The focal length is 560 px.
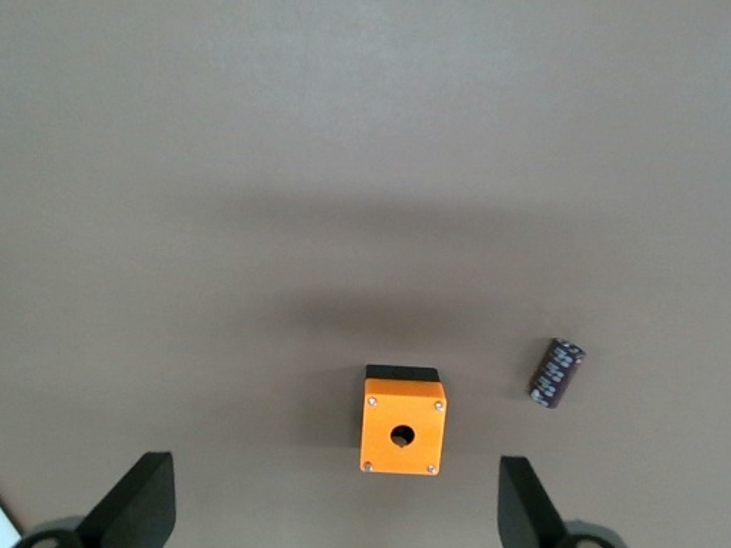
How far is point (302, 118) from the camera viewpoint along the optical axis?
478 millimetres

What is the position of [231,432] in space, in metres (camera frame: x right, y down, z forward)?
(-0.136, 0.161, 0.565)

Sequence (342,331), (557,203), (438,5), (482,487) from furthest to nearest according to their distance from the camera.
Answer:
(482,487)
(342,331)
(557,203)
(438,5)

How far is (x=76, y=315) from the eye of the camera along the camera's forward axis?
20.88 inches

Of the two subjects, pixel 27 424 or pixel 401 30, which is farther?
pixel 27 424

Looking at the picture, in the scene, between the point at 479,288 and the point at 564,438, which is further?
the point at 564,438

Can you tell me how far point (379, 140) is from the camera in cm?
48.3

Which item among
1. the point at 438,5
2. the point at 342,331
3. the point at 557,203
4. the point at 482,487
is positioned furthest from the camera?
the point at 482,487

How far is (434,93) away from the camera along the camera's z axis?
0.47 m

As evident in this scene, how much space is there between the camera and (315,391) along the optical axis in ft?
1.81

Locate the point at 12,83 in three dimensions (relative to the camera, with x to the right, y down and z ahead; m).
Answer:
(-0.301, -0.162, 0.472)

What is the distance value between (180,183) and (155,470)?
39.4 cm

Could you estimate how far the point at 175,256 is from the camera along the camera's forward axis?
0.51 m

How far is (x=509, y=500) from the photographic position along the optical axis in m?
0.14

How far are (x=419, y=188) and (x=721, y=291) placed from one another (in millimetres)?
308

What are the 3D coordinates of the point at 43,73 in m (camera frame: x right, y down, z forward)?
(-0.273, -0.170, 0.470)

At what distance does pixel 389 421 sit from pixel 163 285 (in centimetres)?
24.4

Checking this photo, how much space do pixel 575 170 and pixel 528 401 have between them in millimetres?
231

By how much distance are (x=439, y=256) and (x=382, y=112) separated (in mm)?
139

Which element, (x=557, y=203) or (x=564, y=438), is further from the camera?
(x=564, y=438)

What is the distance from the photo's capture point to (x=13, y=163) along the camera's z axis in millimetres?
491

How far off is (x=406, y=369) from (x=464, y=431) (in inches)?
3.67

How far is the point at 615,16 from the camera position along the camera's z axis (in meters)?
0.45
